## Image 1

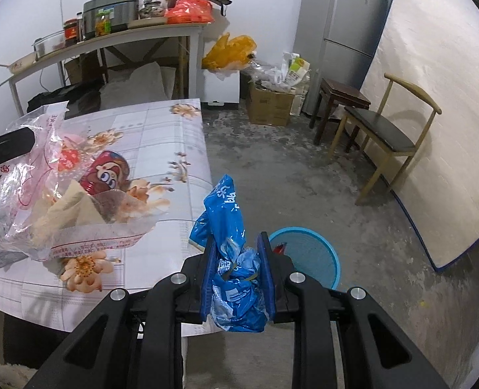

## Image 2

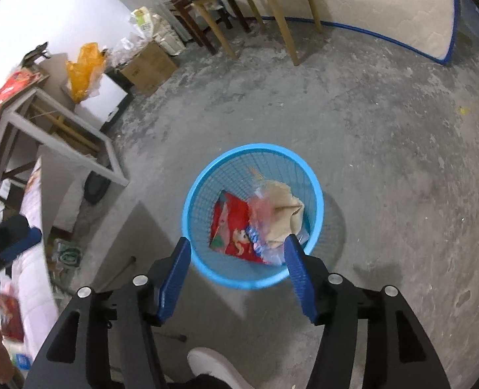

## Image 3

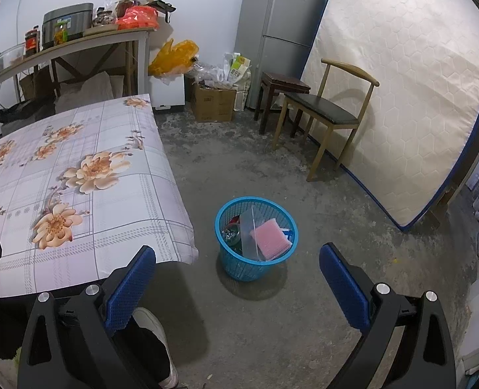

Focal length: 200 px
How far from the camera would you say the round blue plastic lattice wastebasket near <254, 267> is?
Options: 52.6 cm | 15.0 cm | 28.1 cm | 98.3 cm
52.6 cm
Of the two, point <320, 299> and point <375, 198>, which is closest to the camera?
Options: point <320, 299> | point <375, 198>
point <320, 299>
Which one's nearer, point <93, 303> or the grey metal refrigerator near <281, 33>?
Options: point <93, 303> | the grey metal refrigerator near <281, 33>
point <93, 303>
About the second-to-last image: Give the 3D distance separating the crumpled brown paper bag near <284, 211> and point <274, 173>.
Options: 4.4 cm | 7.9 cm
7.9 cm
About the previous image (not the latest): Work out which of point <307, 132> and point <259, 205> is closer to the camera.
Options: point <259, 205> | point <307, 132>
point <259, 205>
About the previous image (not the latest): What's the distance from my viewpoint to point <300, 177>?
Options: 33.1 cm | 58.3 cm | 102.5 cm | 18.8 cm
33.1 cm
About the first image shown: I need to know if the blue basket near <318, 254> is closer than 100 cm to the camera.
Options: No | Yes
Yes
